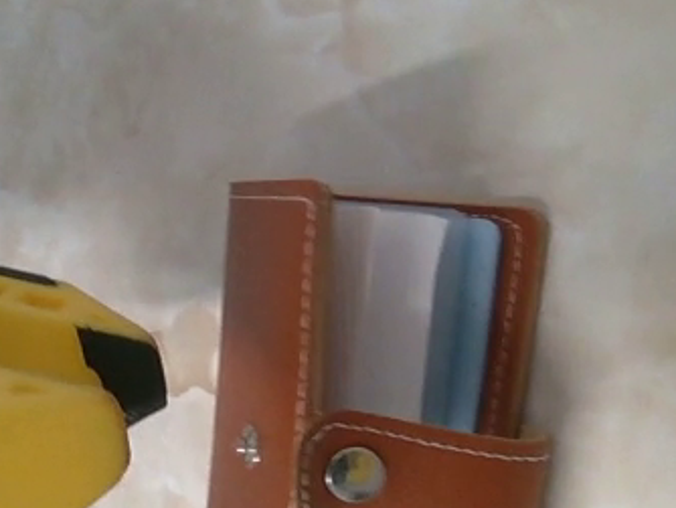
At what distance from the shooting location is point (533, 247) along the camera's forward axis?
0.148 metres

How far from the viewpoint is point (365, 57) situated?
0.186 m

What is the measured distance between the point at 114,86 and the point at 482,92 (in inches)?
6.01

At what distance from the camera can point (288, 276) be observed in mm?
143

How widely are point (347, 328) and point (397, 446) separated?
0.025 m

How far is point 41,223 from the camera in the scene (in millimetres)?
312

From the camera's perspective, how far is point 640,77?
0.138 meters

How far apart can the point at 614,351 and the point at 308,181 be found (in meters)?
0.061

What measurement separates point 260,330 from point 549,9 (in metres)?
0.081

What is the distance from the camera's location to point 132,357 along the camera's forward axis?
0.156 m

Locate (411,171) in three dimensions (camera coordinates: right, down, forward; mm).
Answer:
(16, -18, 175)

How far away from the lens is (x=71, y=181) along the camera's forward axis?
292 millimetres

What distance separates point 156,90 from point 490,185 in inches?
5.18

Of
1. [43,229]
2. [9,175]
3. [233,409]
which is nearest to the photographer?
[233,409]

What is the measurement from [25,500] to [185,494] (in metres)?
0.124

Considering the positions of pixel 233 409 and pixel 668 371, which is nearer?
pixel 668 371

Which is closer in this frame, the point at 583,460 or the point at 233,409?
the point at 583,460

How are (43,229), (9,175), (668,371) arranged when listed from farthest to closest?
(9,175), (43,229), (668,371)

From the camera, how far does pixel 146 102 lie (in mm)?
255

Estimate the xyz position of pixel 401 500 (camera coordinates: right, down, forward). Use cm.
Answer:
(1.1, 4.2, 13.3)

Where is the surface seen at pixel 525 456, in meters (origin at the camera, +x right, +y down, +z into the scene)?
(0.032, 0.035, 0.135)

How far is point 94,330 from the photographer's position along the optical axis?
0.156 metres

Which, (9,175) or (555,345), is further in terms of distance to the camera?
(9,175)
